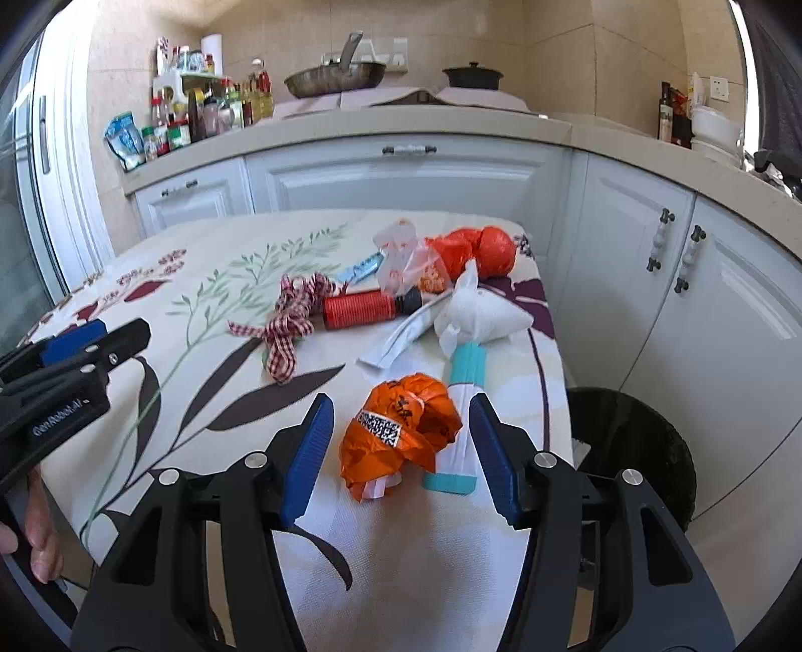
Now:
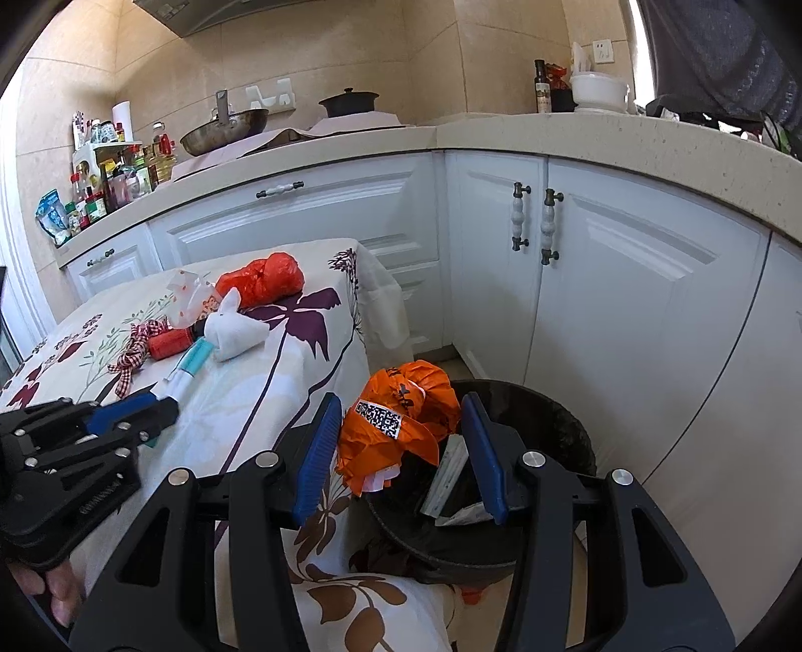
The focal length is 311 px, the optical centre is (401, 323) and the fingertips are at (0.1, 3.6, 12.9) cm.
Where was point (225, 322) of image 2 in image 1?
[488, 305]
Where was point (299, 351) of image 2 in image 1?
[557, 352]
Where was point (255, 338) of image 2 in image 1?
[513, 329]
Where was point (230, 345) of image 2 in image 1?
[485, 333]
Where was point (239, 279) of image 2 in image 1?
[453, 247]
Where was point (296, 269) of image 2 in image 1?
[512, 250]
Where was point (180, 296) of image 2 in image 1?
[393, 253]
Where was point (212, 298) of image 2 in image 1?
[434, 265]
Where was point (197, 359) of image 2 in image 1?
[461, 348]
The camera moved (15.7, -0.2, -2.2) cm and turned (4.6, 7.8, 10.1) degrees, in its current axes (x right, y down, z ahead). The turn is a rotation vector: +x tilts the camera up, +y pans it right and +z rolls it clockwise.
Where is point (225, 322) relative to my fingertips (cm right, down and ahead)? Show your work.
Match in image 1: (488, 305)
Lens distortion: too large to triangulate
Depth by eye ≈ 20.6 cm
Right of the camera ≈ -13.2 cm
Down from the camera ≈ -0.1 cm
From the fingertips = (right, down, depth) - fingertips = (-13.2, -0.1, 20.6) - (0.1, 3.6, 12.9) = (-13.3, -3.7, 7.7) cm
Between the fingers? no
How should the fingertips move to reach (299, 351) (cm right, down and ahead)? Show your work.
Match in image 1: (557, 352)
Lens distortion: too large to triangulate
Depth by eye ≈ 22.2 cm
Right of the camera ≈ -7.6 cm
Down from the camera ≈ 2.1 cm
From the fingertips = (right, down, depth) - fingertips = (-7.6, 2.1, 22.2) - (0.1, 3.6, 12.9) = (-7.7, -1.5, 9.3) cm
Between the fingers? no
